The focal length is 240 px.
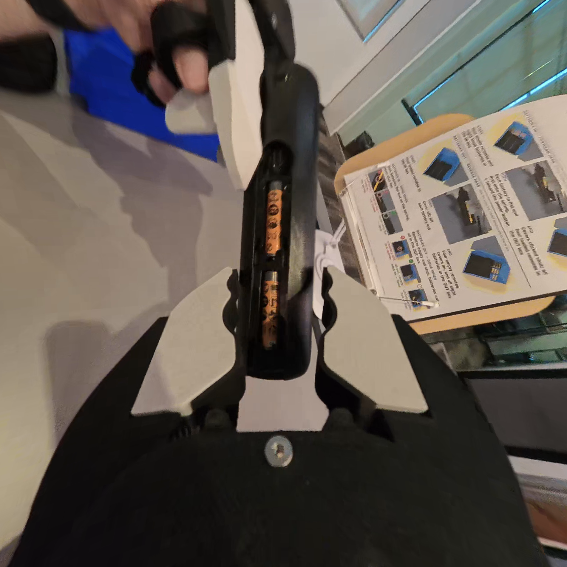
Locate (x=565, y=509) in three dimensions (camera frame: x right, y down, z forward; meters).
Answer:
(2.104, 1.681, 1.793)

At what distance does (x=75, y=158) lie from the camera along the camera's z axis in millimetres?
283

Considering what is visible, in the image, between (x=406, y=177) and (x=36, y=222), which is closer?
(x=36, y=222)

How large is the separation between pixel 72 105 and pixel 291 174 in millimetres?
357

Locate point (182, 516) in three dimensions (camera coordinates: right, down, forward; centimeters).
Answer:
(-1.7, 4.0, 4.2)

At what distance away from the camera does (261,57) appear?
13.4 cm

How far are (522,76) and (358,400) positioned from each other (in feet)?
18.76

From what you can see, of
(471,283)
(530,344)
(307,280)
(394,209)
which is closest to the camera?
(307,280)

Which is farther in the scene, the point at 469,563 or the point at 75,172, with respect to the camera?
the point at 75,172

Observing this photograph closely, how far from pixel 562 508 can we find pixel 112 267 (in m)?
3.23

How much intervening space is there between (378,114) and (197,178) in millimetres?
3596

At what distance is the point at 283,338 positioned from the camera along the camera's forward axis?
12.8 cm

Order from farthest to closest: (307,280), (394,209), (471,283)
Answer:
1. (394,209)
2. (471,283)
3. (307,280)

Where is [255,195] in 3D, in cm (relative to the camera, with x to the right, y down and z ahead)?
(-1.5, -5.0, 13.5)

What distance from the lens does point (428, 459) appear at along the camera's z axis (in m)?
0.05

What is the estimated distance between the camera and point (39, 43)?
0.28 meters

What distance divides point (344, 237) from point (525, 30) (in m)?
3.48

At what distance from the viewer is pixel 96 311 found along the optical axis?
249 millimetres

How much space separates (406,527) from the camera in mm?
40

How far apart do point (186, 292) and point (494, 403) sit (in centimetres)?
86.8

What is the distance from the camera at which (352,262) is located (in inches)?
91.23

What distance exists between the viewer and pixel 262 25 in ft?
0.47
